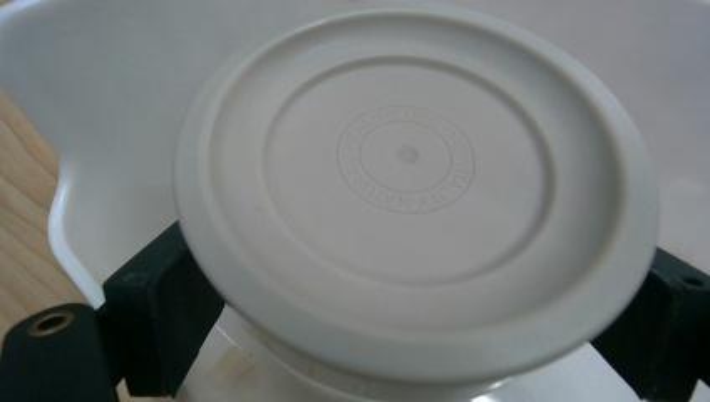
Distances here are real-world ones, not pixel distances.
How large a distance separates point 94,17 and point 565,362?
0.579 feet

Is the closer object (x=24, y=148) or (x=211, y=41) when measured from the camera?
(x=211, y=41)

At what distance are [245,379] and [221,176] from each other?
8.7cm

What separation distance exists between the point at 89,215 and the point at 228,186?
6.8 centimetres

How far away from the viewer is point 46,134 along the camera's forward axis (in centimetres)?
9.3

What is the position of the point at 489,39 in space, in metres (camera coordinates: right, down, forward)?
(0.032, -0.038, 0.086)

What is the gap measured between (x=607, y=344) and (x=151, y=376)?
0.298 ft

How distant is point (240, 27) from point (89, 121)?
0.185ft

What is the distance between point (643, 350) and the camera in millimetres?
68

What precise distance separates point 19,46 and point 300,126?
65mm

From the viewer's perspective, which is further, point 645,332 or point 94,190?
point 94,190

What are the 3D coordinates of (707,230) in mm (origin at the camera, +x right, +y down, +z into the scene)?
(152, 13, 156)

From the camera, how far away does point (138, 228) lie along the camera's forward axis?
129 millimetres

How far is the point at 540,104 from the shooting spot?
8.1cm

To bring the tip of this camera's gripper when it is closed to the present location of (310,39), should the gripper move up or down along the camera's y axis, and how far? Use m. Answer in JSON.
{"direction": "up", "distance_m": 0.044}

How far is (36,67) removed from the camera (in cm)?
8.5

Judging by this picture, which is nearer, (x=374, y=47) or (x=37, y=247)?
(x=374, y=47)

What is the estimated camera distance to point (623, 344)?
0.236ft

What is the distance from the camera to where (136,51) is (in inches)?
4.03

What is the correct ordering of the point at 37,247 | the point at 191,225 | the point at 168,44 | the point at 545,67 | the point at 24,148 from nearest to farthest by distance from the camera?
the point at 191,225 < the point at 545,67 < the point at 168,44 < the point at 37,247 < the point at 24,148

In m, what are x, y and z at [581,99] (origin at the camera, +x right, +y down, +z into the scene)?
(0.049, -0.022, 0.078)

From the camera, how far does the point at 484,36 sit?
0.283 feet

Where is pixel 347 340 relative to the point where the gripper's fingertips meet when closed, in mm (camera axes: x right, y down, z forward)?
(-10, 14, -60)

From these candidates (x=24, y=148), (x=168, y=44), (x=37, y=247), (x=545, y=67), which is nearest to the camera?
(x=545, y=67)

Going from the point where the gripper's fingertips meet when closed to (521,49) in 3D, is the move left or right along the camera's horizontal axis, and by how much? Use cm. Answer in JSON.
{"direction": "right", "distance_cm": 3.0}

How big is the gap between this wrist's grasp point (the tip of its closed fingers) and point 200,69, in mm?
79

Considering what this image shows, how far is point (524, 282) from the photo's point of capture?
2.47 inches
